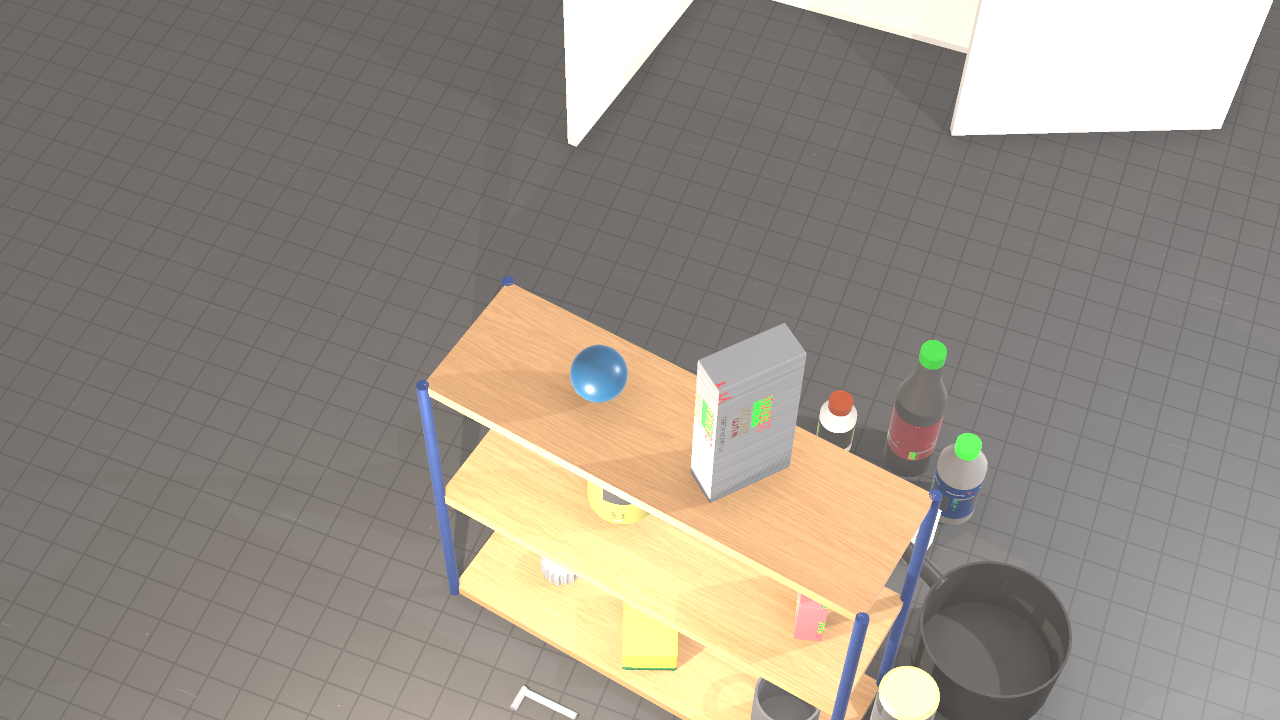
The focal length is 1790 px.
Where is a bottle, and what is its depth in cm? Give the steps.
Position in the image: (960, 478)
Opposite edges: (935, 471), (981, 486)
Size in the image = sqrt((981 - 935)^2 + (486 - 471)^2) = 48 px
Physical size ≈ 5.7 cm
Distance from the camera = focal length * physical size / size in the image = 1790 * 5.7 / 48 = 212.6 cm
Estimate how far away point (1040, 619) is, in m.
2.08
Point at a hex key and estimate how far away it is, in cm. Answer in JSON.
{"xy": [541, 700], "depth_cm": 204.2}
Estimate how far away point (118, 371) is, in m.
2.31
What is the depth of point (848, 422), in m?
2.19
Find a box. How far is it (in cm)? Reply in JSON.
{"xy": [746, 411], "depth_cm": 159.4}
